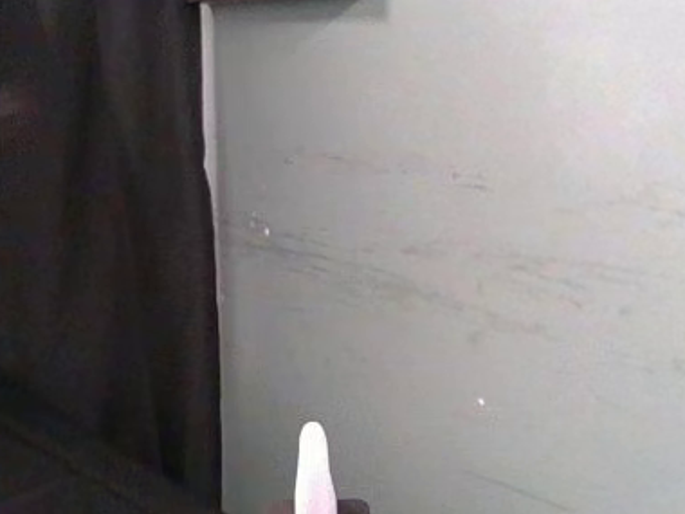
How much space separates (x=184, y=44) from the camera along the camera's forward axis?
0.92 m

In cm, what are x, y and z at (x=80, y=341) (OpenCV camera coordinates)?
(-37.0, 12.0, 96.9)

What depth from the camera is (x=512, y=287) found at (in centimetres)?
76.1

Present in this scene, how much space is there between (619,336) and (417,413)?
26.0 centimetres

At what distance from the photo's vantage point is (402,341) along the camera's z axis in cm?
85.6

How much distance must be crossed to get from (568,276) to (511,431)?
0.621 feet

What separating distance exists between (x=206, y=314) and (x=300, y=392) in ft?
0.56

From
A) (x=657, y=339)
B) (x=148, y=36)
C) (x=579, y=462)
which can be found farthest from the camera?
(x=148, y=36)

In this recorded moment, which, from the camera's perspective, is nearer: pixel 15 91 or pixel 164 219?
pixel 15 91

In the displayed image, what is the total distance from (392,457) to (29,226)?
1.821ft

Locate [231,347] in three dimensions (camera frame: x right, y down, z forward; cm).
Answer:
(-16.4, 13.3, 103.9)

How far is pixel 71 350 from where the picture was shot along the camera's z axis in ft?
3.17

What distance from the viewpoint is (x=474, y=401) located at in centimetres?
81.3

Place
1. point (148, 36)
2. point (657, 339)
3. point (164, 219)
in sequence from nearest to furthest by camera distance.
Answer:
point (657, 339), point (148, 36), point (164, 219)

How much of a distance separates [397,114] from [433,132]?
1.92 inches

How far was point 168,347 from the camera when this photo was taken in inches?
39.65

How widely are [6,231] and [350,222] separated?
44.7 centimetres

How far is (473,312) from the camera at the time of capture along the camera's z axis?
31.24 inches

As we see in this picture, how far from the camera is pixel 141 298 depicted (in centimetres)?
99.3

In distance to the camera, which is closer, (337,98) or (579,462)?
(579,462)

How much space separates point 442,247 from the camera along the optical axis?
80.0cm

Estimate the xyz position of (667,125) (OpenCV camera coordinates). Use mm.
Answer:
(281, -115, 648)

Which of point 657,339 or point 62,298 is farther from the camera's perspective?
point 62,298
